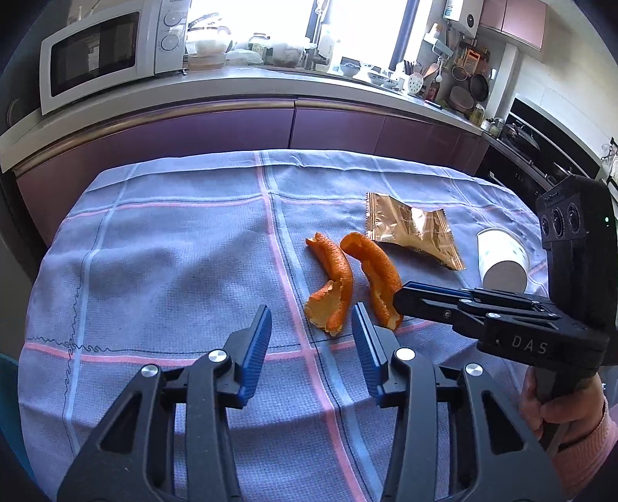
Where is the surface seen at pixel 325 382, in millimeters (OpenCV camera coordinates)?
(8, 78, 124)

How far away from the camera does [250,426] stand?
0.315 ft

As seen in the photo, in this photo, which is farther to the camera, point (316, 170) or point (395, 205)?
point (316, 170)

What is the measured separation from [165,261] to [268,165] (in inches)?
6.53

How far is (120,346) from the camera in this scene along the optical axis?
0.103 metres

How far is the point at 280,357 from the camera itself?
0.428ft

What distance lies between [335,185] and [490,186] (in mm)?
432

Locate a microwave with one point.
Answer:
(101,54)

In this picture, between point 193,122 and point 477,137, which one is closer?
point 193,122

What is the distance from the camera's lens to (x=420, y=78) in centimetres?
118.9

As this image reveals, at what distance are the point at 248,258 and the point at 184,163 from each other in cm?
16.6

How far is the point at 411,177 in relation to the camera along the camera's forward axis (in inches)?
13.23

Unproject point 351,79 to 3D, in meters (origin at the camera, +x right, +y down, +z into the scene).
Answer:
(0.204, -0.882, 0.991)

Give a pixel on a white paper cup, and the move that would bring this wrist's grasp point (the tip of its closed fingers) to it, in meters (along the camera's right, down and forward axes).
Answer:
(500, 257), offset (0.187, -0.027, 0.050)

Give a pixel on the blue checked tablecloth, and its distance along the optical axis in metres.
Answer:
[155,251], 0.154 metres

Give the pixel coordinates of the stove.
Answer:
[541,155]

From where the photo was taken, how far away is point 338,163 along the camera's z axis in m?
0.305

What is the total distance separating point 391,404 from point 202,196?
0.226 metres

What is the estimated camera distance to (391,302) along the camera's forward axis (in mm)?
157

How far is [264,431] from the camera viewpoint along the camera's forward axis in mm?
96

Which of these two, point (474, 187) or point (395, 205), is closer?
point (395, 205)

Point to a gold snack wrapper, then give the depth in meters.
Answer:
(411, 232), 0.216 meters
